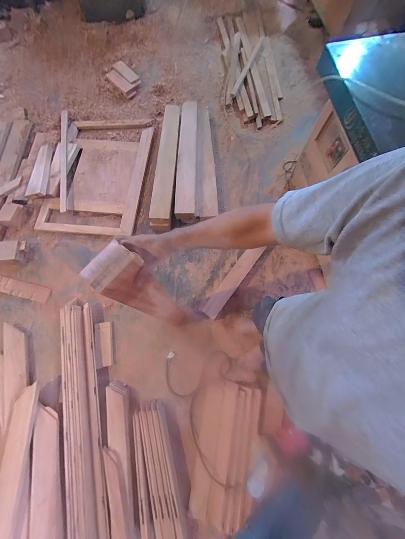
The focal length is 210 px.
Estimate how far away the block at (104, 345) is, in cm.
135.0
